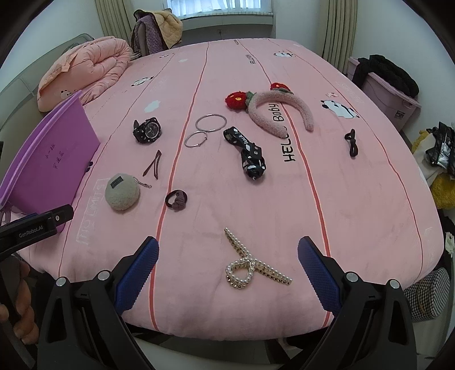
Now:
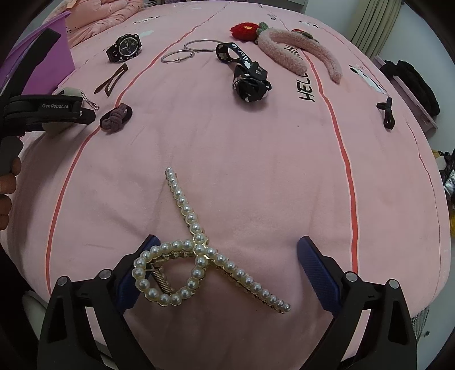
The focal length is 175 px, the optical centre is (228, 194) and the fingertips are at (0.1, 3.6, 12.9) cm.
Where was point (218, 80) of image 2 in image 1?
[232, 162]
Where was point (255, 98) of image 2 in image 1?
[258, 177]
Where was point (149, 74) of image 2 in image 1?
[183, 160]
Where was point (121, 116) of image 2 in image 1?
[183, 200]
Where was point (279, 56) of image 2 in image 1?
[266, 126]
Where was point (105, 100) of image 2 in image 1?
[155, 182]
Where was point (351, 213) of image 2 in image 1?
[322, 233]
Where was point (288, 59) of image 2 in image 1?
[273, 128]
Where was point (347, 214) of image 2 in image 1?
[320, 235]
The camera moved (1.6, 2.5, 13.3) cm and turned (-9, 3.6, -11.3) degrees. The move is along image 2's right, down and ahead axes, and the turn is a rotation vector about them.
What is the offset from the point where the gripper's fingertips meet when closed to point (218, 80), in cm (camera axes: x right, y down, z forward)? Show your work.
Match in image 1: (232, 162)
Lens distortion: too large to triangulate
Depth by eye: about 16.6 cm
Right of the camera: about -1.2 cm
Down from the camera: about -12.7 cm
From the fingertips = (right, down, depth) - fingertips = (-1.2, -12.7, 16.6) - (0.1, 3.6, 12.9) = (-1.3, -16.3, 3.7) cm
Is that point where the fingertips would close? no
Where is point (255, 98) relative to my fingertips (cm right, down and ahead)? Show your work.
Match in image 1: (258, 177)
Lens distortion: too large to triangulate
Depth by eye: about 13.8 cm
Right of the camera: about 2.4 cm
Down from the camera: about -8.5 cm
From the fingertips = (right, down, depth) - fingertips = (2.4, -8.5, 13.8) - (0.1, 3.6, 12.9) = (2.3, -12.1, 0.9) cm
Is that point where the fingertips would close? no
